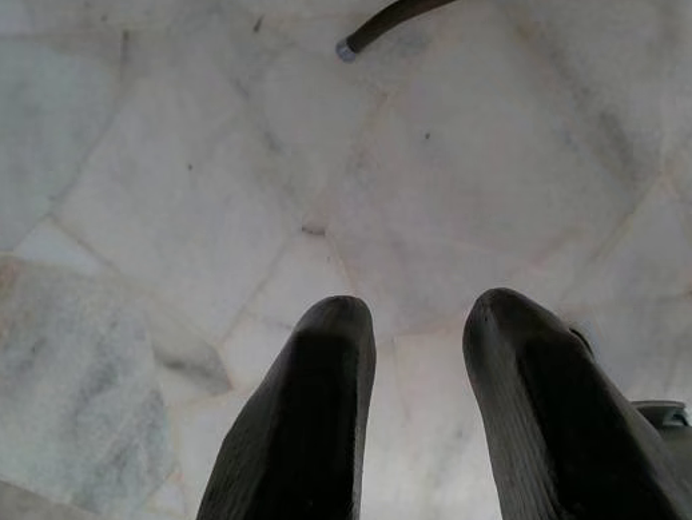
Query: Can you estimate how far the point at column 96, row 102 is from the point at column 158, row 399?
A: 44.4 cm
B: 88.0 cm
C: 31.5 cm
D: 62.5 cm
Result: A
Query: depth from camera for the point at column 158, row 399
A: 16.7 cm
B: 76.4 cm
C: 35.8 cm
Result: B
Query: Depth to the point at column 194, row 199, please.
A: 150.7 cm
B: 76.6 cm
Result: B
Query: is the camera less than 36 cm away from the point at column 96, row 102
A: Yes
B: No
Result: B
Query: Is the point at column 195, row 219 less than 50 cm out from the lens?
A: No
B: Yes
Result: A
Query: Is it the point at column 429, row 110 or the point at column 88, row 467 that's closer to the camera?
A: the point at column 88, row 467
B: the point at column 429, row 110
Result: B
